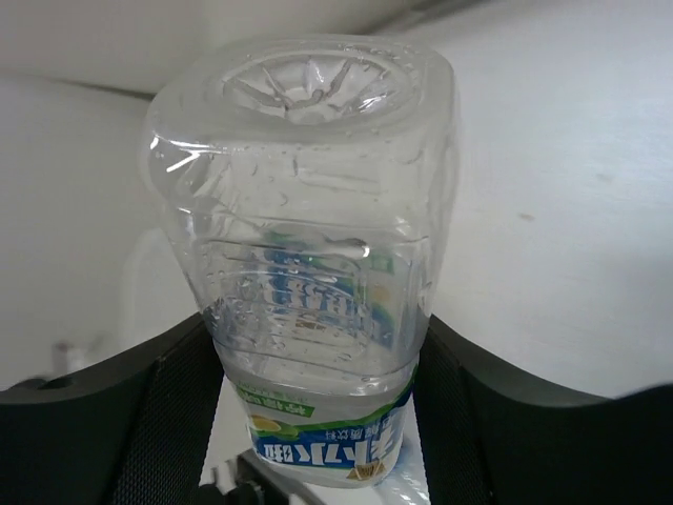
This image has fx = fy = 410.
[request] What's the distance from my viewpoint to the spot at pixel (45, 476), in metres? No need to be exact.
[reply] 0.06
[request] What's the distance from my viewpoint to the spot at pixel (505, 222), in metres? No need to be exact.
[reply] 0.42
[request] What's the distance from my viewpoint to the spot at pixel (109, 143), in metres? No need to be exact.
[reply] 0.85
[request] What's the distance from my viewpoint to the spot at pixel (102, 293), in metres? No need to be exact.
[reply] 0.88
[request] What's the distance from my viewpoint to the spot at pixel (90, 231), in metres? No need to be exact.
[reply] 0.85
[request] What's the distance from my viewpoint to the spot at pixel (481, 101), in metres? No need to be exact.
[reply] 0.43
